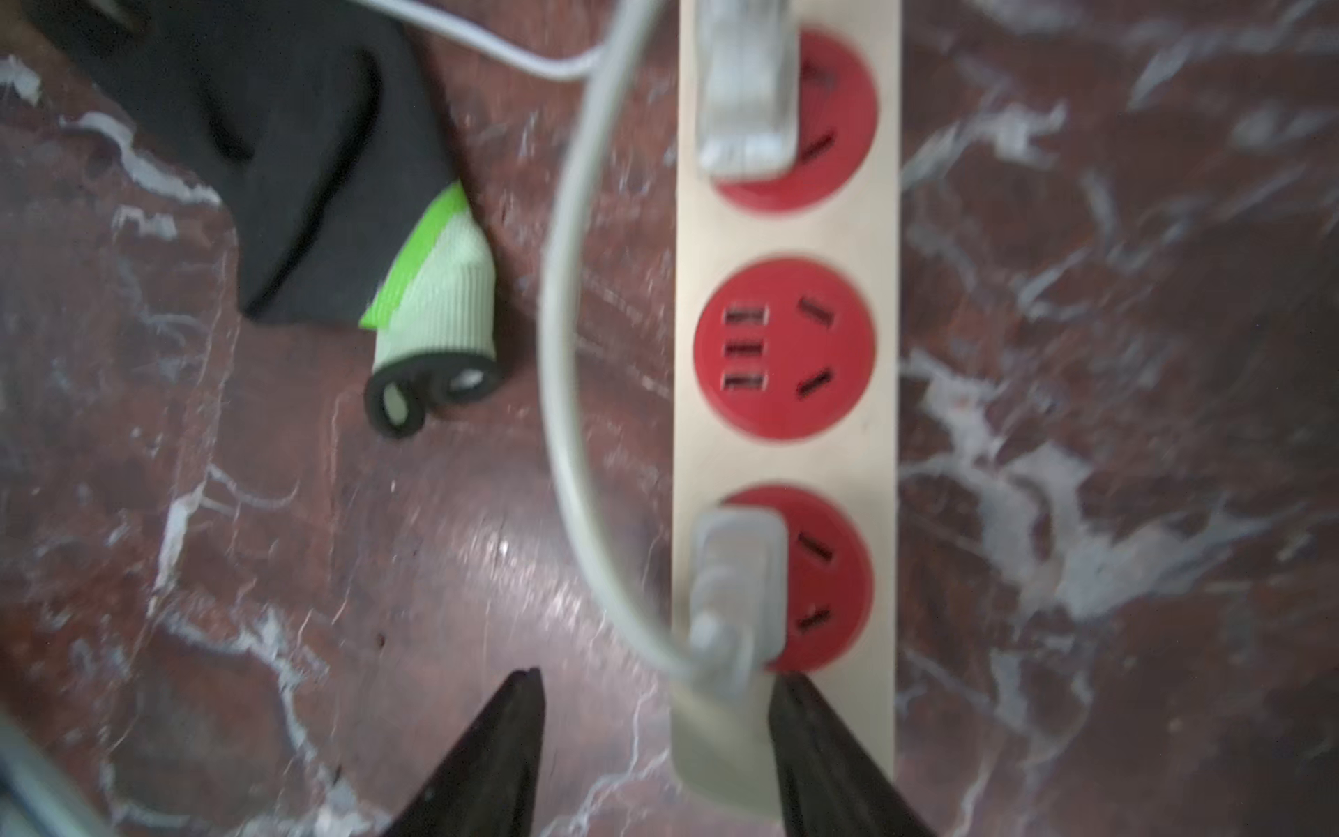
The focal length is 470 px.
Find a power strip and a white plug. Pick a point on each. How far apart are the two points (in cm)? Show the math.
Power strip: pixel (783, 373), depth ≈ 9.8 cm
White plug: pixel (746, 30), depth ≈ 7.6 cm
Offset across the image ≈ 5.1 cm
Depth offset = 9.8 - 7.6 = 2.2 cm
Total distance = √(offset across the image² + depth offset²) = √(5.1² + 2.2²) = 5.6 cm
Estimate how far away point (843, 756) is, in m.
0.069
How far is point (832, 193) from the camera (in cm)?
9.7
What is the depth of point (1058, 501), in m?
0.112
